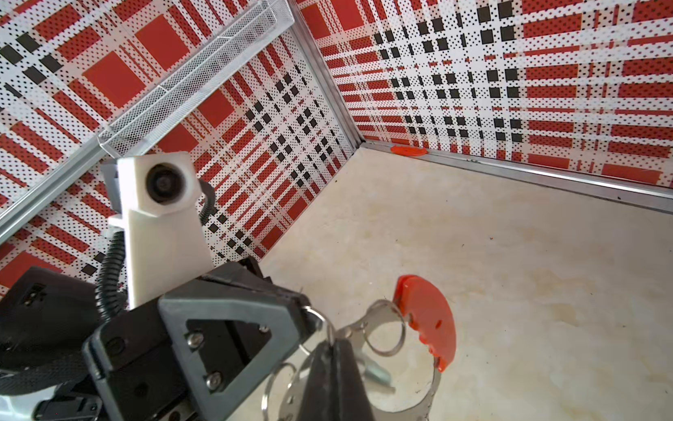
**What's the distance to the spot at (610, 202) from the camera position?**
Approx. 0.435 m

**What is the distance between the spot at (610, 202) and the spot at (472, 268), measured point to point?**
Approx. 0.224 m

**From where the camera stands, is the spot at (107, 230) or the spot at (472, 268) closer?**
The spot at (472, 268)

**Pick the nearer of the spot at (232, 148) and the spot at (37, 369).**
The spot at (37, 369)

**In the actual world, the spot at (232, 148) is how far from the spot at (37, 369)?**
Approx. 0.592 m

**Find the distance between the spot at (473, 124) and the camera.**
Approx. 0.599 m

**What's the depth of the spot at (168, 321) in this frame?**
Approx. 0.137 m

